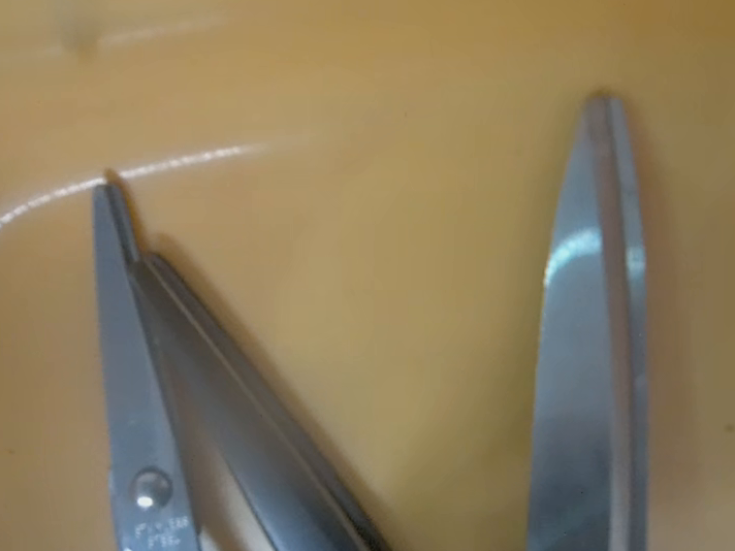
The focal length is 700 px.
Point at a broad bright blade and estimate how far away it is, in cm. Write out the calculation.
Pixel: (590, 399)
Opposite edges: (533, 445), (648, 447)
Apparent size = √((648 − 533)² + (447 − 445)²) = 115 px
Actual size ≈ 1.4 cm
Depth = focal length × actual size / apparent size = 700 × 1.4 / 115 = 8.5 cm
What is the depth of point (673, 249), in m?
0.092
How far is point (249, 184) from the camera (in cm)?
9.5
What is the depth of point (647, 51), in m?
0.087
